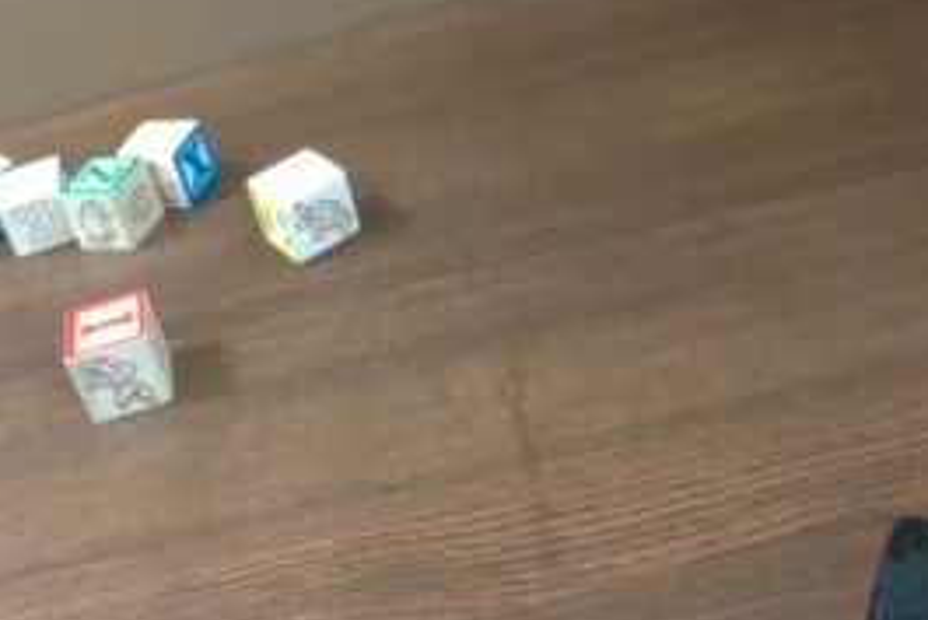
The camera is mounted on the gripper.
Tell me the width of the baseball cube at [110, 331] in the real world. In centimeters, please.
3.4 cm

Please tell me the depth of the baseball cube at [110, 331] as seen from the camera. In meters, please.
0.392 m

